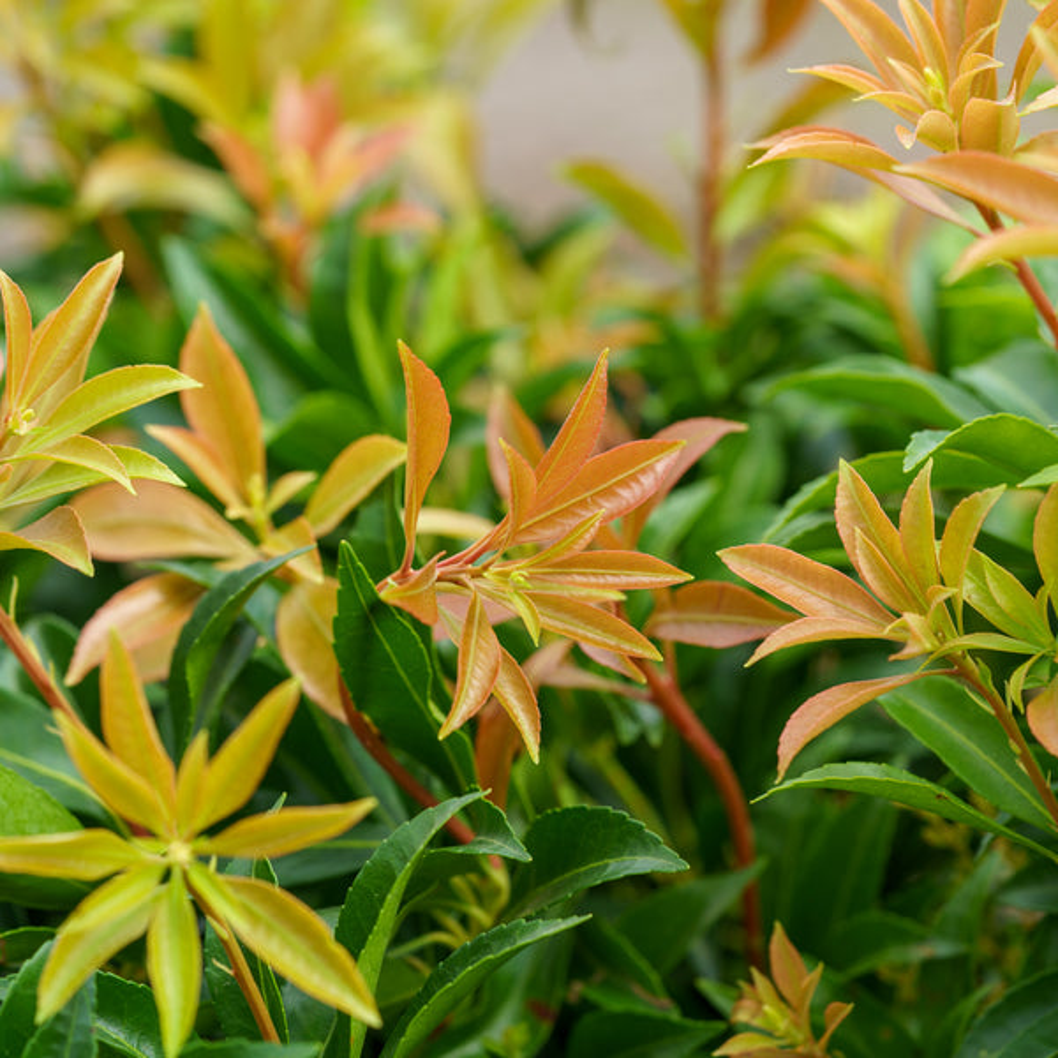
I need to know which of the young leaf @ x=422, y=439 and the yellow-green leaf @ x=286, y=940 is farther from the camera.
Looks like the young leaf.
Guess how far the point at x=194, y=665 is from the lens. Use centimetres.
About 41.6 centimetres.
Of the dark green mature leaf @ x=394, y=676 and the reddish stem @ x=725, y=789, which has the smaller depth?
The dark green mature leaf is closest.
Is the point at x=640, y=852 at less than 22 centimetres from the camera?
no
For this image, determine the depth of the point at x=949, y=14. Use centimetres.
Roughly 39.6 centimetres from the viewpoint.
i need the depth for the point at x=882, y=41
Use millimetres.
It's 399 millimetres away.
